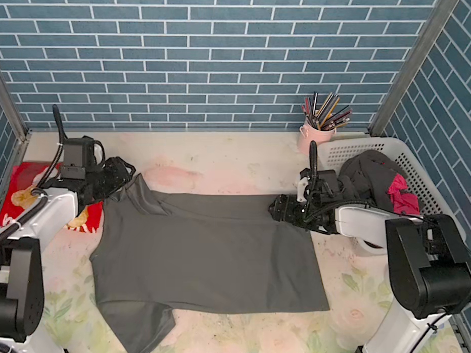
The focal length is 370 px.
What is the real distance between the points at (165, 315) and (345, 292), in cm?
43.9
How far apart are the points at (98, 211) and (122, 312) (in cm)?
27.6
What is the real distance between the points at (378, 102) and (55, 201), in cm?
105.5
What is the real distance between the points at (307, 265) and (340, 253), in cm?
10.0
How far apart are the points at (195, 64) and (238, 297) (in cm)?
64.2
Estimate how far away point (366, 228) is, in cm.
64.4
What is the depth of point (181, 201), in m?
1.048
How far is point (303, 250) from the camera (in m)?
0.963
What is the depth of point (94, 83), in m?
1.131
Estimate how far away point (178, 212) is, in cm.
101.6
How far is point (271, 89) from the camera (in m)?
1.140
